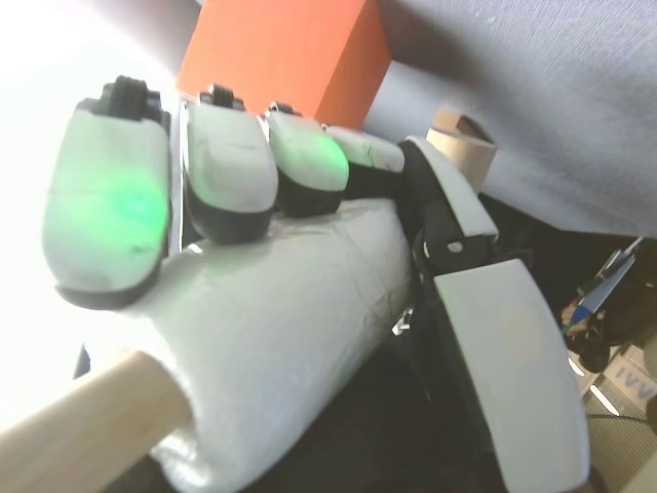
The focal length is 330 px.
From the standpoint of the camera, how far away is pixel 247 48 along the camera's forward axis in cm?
19.7

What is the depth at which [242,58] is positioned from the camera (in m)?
0.199

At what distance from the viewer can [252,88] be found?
20.0cm

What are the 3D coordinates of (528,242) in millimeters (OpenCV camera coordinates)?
(589, -65, 958)

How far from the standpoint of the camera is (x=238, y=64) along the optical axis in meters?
0.200

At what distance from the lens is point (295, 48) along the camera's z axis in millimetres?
190

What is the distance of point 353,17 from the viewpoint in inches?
7.07

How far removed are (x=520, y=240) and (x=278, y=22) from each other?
98.0cm

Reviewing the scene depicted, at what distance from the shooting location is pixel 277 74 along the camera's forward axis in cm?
19.4

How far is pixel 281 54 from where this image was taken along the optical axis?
192mm

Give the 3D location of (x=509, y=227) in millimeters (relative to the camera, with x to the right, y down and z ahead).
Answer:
(535, -111, 964)

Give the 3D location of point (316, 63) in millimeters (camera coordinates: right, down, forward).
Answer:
(-8, -117, 187)

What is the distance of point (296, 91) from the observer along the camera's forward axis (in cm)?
19.3
